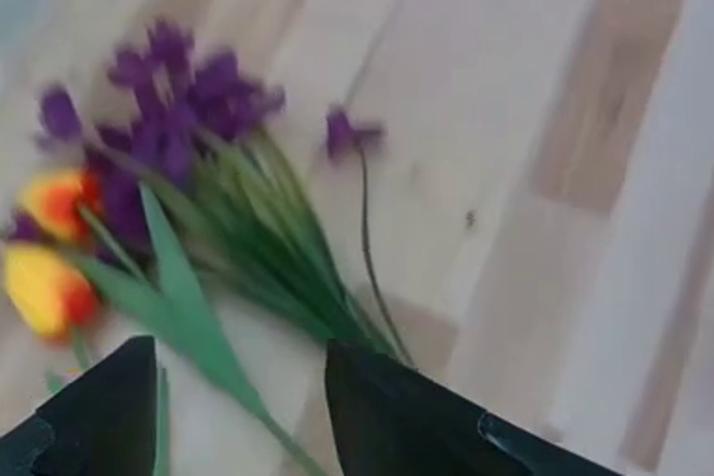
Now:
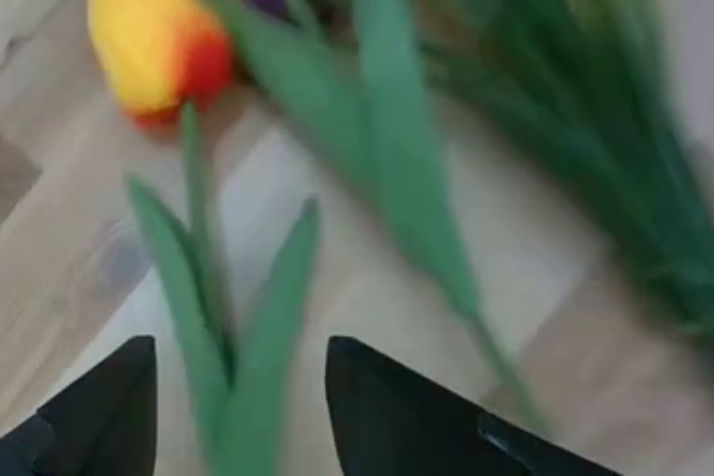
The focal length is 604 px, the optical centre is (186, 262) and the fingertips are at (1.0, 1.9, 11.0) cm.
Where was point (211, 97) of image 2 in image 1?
[84, 317]
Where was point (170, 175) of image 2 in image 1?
[71, 367]
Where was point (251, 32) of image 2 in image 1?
[101, 277]
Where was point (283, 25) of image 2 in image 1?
[118, 271]
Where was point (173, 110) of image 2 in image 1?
[65, 330]
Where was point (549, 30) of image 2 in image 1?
[251, 245]
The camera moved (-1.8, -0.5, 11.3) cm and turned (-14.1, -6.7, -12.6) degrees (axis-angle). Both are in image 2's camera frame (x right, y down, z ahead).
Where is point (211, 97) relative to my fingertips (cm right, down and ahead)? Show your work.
Same point in image 1: (84, 317)
Lens distortion: small
Without the rotation = (84, 317) rotated by (14.1, 6.7, 12.6) degrees = (161, 153)
Parallax in y = 153 - 97 = 56 px
Pixels from centre = 153 - 262 = -109 px
Depth = (focal length * move down - pixels from centre * move ahead) / parallax = (604 * (-0.5) - (-109) * 11.3) / 56 = (-302 - (-1231.7)) / 56 = 929.7 / 56 = 16.6 cm
Right of the camera = (x - centre x) * depth / focal length = (211 - 186) * 16.6 / 604 = 0.7 cm
Down from the camera = (y - centre y) * depth / focal length = (97 - 262) * 16.6 / 604 = -4.5 cm
From the fingertips = (right, down, depth) - fingertips = (0.7, -4.5, 16.6) - (1.0, 1.9, 11.0) = (-0.3, -6.4, 5.6) cm
If I closed now, would that point be between the fingertips? no
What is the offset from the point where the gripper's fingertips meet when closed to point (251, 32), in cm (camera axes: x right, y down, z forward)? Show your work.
Same point in image 1: (101, 277)
Lens distortion: small
Without the rotation = (101, 277) rotated by (14.1, 6.7, 12.6) degrees = (186, 116)
Parallax in y = 116 - 32 = 84 px
Pixels from centre = 116 - 262 = -146 px
Depth = (focal length * move down - pixels from centre * move ahead) / parallax = (604 * (-0.5) - (-146) * 11.3) / 84 = (-302 - (-1649.8)) / 84 = 1347.8 / 84 = 16.0 cm
Right of the camera = (x - centre x) * depth / focal length = (251 - 186) * 16.0 / 604 = 1.7 cm
Down from the camera = (y - centre y) * depth / focal length = (32 - 262) * 16.0 / 604 = -6.1 cm
From the fingertips = (right, down, depth) - fingertips = (1.7, -6.1, 16.0) - (1.0, 1.9, 11.0) = (0.7, -8.0, 5.0) cm
If I closed now, would that point be between the fingertips? no
